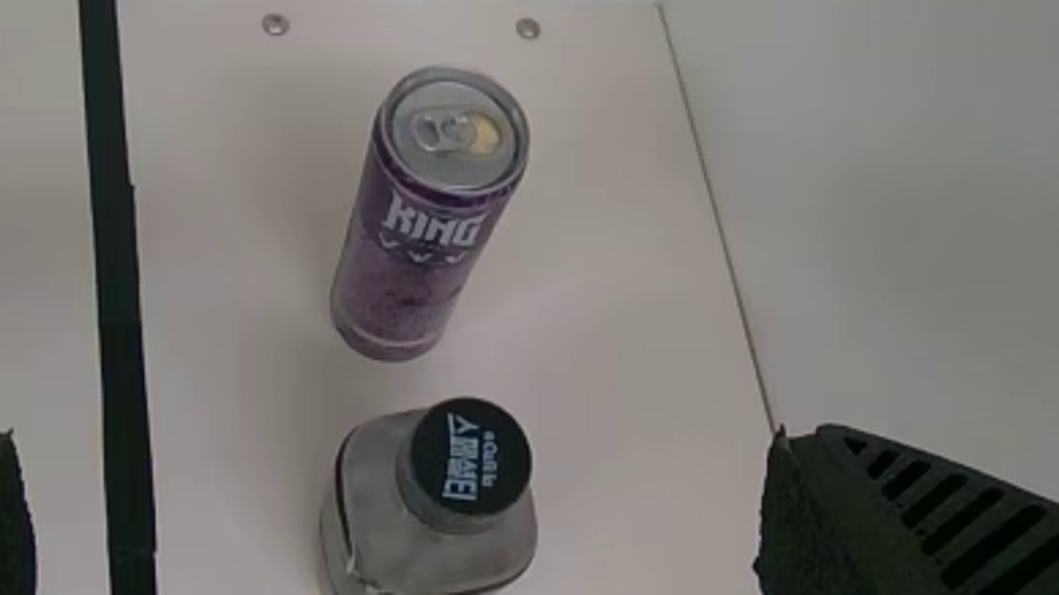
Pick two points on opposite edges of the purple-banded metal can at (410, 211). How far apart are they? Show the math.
Actual size ≈ 5.2 cm
Opposite edges: (358, 198), (490, 232)
Size in pixels = √((490 − 358)² + (232 − 198)²) = 136 px
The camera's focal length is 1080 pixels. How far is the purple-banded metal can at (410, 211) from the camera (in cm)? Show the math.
Depth = focal length × actual size ÷ size in pixels = 1080 × 5.2 ÷ 136 = 41.3 cm
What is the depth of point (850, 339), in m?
0.489
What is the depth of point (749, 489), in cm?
53.0
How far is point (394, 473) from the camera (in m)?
0.345
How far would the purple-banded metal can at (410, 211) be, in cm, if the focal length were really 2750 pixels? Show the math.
Depth = focal length × actual size ÷ size in pixels = 2750 × 5.2 ÷ 136 = 105.1 cm
